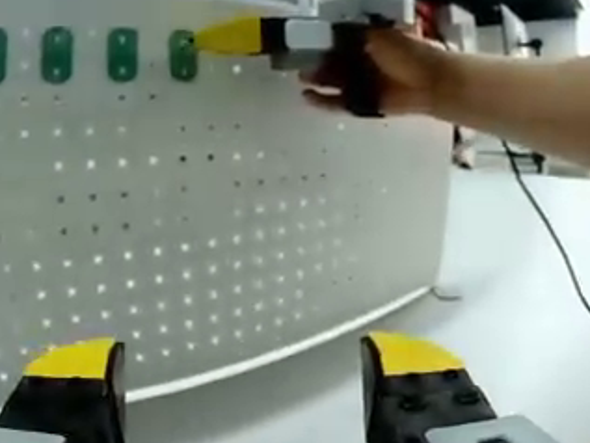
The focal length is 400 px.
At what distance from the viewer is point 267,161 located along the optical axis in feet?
1.20

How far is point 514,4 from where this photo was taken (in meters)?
4.07

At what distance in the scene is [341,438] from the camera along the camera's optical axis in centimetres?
31.0

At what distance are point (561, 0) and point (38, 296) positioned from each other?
5779 mm

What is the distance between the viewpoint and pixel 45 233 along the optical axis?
25.7 centimetres

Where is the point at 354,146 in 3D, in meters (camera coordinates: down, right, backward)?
(-0.082, 0.067, -0.431)

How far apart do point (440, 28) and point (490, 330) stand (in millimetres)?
4956

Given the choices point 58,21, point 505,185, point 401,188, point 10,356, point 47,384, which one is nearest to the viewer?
point 47,384

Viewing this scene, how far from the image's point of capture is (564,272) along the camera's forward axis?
2.000ft

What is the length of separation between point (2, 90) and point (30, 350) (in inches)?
8.41

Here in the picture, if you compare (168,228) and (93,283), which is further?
(168,228)

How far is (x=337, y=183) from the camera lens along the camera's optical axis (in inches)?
16.79

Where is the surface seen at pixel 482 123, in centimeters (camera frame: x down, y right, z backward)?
(-7.3, 15.7, -29.3)

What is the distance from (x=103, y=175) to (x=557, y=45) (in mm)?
5698

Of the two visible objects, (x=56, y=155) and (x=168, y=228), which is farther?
(x=168, y=228)

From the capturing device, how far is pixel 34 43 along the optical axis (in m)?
0.22

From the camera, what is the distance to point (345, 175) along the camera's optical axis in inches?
16.98

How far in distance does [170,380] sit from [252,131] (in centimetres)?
25.5

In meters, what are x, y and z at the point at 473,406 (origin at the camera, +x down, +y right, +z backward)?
(0.044, 0.042, -0.077)

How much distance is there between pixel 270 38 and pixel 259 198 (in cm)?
15.8

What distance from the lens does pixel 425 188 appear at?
21.15 inches

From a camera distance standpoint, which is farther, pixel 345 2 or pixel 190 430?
pixel 190 430

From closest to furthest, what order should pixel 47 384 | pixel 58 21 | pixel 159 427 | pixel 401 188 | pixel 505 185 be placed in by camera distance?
pixel 47 384
pixel 58 21
pixel 159 427
pixel 401 188
pixel 505 185
